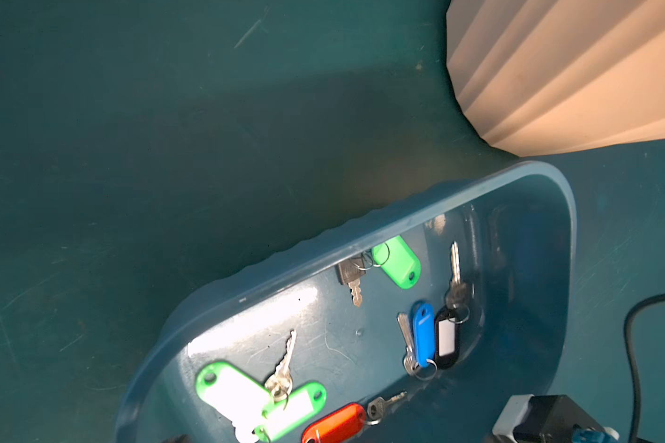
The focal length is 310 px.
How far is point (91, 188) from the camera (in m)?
0.165
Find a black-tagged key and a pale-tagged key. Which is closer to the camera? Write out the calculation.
Black-tagged key: at (447, 327), depth ≈ 24.8 cm
Pale-tagged key: at (278, 384), depth ≈ 20.1 cm
Compare the depths: 20.1 < 24.8
Closer to the camera: pale-tagged key
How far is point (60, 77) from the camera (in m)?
0.159
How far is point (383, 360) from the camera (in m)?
0.233
